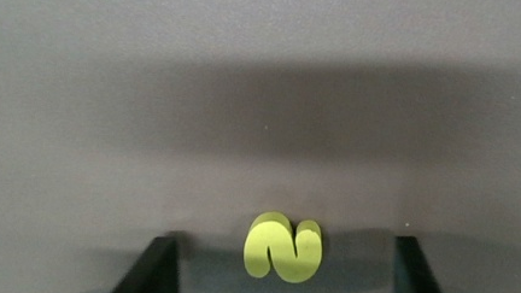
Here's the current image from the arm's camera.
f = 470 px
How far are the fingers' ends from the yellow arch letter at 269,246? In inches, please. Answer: 0.8 inches.
